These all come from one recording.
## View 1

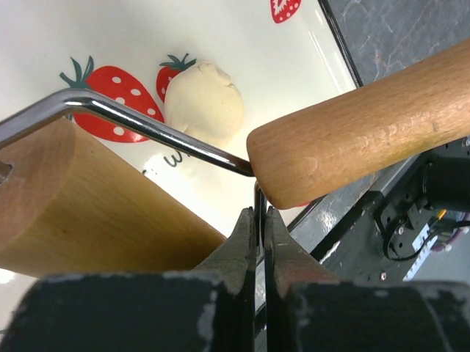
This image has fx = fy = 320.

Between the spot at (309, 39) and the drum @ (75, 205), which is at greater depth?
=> the spot at (309, 39)
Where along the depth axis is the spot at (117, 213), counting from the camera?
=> 8.9 cm
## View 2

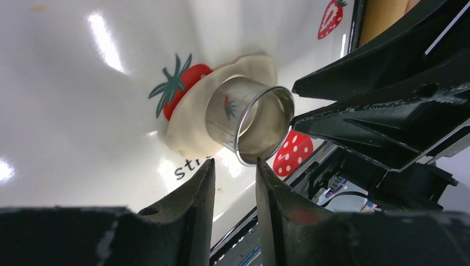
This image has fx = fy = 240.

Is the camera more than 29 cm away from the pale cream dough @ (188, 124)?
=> no
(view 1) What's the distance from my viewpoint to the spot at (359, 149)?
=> 9.3 cm
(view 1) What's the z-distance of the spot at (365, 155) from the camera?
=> 9.3 cm
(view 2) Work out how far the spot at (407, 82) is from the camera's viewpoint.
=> 13.4 cm
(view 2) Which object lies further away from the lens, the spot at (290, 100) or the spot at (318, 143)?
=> the spot at (318, 143)
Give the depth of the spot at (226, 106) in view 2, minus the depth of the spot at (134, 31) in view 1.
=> -4.9 cm
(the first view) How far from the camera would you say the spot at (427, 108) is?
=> 8.9 cm
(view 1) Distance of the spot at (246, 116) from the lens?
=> 25.4 cm
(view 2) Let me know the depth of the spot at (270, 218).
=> 7.3 cm
